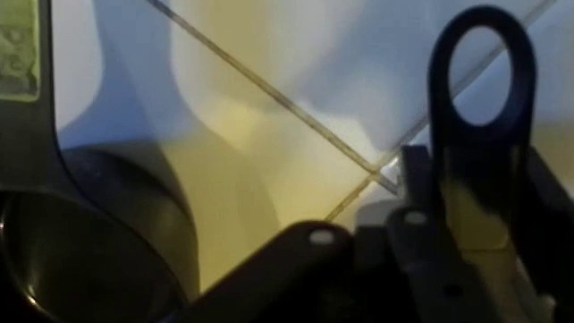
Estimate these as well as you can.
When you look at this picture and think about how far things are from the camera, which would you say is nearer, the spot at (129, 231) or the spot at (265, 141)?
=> the spot at (129, 231)
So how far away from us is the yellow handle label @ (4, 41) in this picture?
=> around 13.9 cm
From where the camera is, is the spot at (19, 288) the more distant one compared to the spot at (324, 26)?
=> yes
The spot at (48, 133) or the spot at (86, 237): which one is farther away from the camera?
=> the spot at (86, 237)
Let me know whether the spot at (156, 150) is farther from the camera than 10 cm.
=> yes
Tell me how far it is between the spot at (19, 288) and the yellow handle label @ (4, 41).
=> around 10.4 cm
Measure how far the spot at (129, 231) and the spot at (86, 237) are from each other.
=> around 5.5 cm
